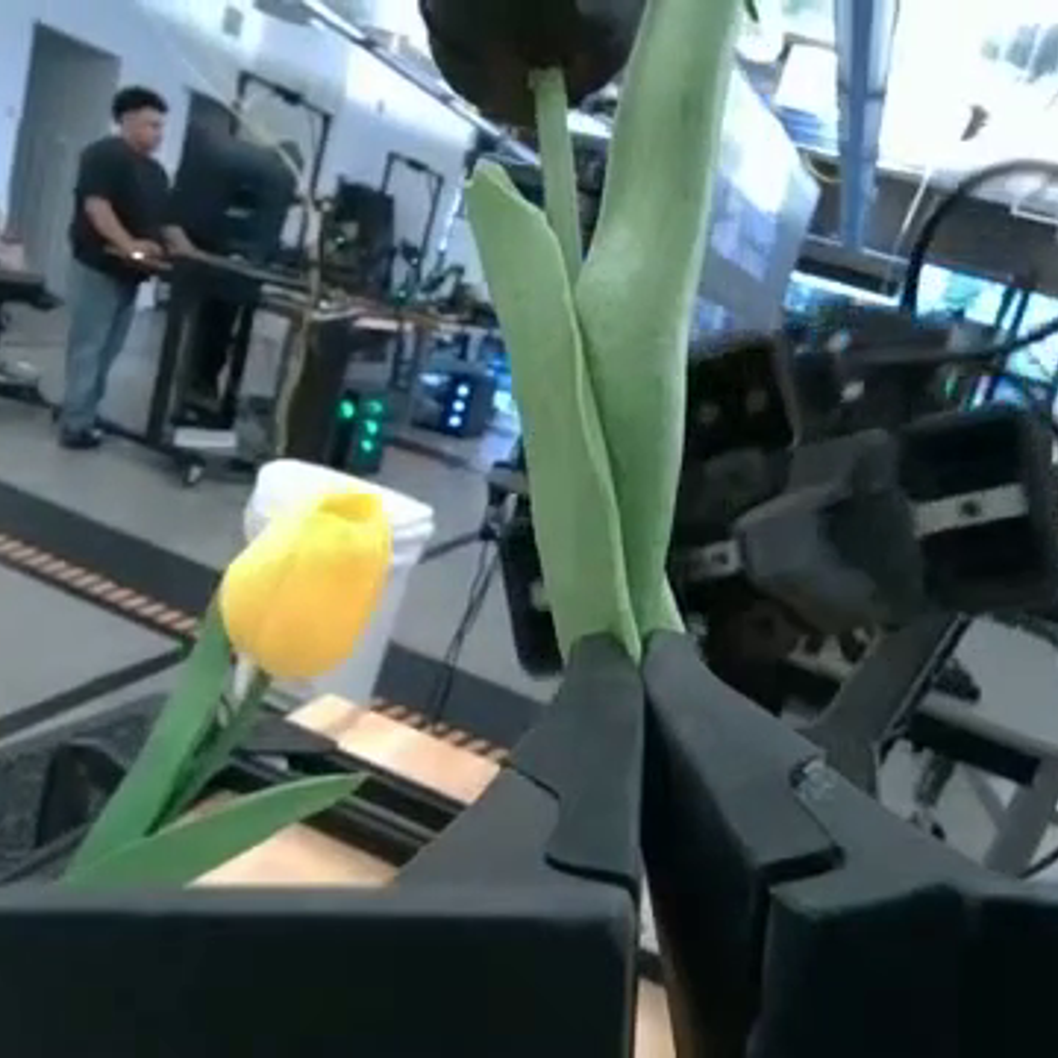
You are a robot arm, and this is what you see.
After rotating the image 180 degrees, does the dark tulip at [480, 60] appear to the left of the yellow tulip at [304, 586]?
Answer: yes
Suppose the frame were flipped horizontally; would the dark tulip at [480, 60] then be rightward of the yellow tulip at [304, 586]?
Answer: no
